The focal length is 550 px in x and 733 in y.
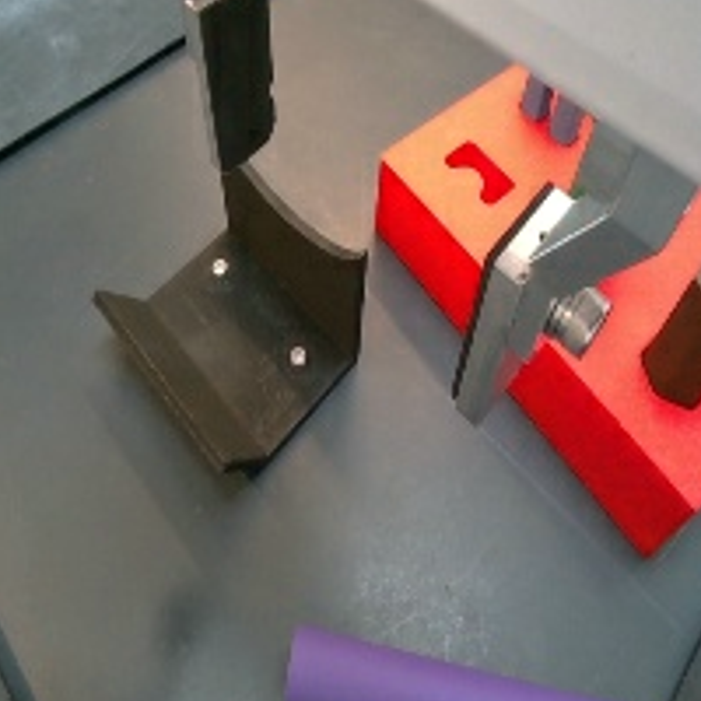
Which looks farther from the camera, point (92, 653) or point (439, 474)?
point (439, 474)

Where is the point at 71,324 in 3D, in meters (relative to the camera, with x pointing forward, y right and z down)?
(0.346, -0.181, -0.013)

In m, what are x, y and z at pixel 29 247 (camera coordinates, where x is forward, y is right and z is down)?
(0.373, -0.226, -0.055)

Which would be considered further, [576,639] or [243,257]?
[243,257]

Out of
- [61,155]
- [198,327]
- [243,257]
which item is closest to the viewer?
[198,327]

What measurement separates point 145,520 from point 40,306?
0.470 feet

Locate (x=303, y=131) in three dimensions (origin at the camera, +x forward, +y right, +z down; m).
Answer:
(0.439, -0.038, -0.132)

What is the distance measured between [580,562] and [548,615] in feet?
0.098

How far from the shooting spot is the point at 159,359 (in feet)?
0.990

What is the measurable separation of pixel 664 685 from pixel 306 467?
19.6 centimetres

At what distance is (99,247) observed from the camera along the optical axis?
375 millimetres

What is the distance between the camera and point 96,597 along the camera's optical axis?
0.895 ft

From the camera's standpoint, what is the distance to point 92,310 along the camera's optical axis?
352 millimetres

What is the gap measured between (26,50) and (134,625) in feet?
1.134

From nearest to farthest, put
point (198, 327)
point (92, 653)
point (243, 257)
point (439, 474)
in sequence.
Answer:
point (92, 653) < point (439, 474) < point (198, 327) < point (243, 257)

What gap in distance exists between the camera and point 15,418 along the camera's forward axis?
0.314m

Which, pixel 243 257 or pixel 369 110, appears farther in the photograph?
pixel 369 110

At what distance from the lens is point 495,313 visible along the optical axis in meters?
0.117

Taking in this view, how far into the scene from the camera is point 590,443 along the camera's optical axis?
0.980ft

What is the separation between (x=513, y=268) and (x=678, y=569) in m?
0.255

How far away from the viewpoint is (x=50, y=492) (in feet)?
0.970

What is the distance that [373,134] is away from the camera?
44.1 cm

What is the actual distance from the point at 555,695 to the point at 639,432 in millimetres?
104
